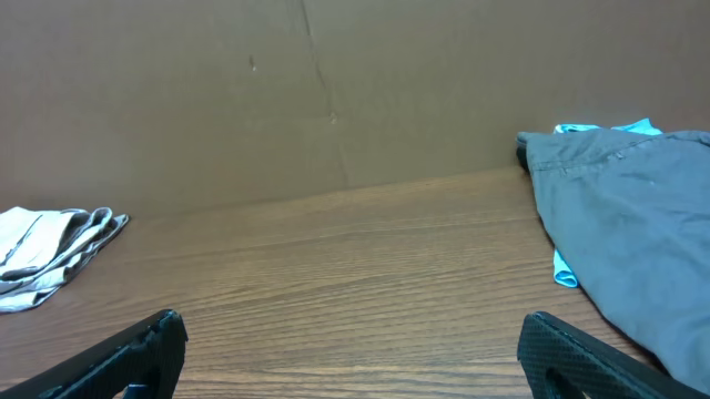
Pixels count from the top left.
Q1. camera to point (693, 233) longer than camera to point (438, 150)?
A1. no

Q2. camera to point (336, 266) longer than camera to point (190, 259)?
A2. no

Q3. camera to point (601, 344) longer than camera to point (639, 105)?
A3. no

